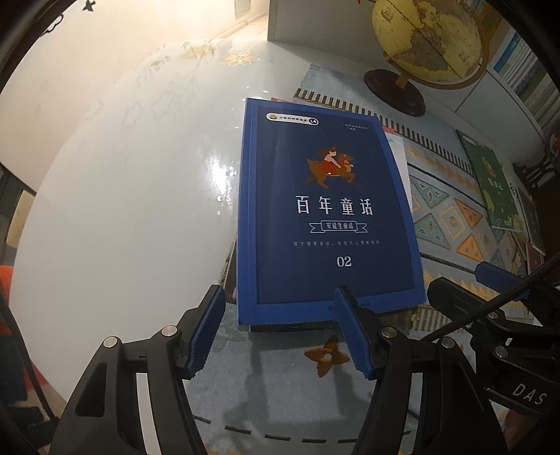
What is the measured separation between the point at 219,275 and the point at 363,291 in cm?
12.6

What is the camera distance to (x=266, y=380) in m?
0.162

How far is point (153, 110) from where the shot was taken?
0.257 m

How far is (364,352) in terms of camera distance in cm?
6.8

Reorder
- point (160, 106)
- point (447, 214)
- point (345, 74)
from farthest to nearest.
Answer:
point (345, 74) → point (160, 106) → point (447, 214)

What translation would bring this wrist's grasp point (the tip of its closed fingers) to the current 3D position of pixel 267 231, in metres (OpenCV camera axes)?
(-0.008, -0.036, 0.035)

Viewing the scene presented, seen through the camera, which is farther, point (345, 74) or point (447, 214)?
point (345, 74)

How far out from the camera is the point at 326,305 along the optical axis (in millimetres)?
153

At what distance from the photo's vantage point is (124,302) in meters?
0.173

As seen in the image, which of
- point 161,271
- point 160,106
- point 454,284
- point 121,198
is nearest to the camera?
point 454,284

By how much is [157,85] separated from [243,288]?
1.278 ft

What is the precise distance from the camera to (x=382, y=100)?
29.7cm

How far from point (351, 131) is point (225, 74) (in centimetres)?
24.9

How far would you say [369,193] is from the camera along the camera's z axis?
0.188 meters

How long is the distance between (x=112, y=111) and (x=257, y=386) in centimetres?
47.0

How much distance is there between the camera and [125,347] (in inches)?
2.49

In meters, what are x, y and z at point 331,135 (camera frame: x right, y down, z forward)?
(0.057, -0.102, 0.206)

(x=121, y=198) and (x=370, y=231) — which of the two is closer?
(x=370, y=231)

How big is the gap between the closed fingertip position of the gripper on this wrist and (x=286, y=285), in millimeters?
25

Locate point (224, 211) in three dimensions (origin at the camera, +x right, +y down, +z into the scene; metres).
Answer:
(-0.053, -0.021, 0.211)

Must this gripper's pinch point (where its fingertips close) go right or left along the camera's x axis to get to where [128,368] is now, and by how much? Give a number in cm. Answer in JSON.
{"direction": "left", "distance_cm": 5.9}

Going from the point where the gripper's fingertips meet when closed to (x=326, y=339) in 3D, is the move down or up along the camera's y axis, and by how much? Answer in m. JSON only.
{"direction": "down", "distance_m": 0.063}

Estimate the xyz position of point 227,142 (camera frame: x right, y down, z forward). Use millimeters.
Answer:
(-60, -109, 240)

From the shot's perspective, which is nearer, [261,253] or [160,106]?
[261,253]

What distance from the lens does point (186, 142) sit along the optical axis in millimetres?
237

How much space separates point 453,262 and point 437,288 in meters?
0.185

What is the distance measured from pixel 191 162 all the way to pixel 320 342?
23.5cm
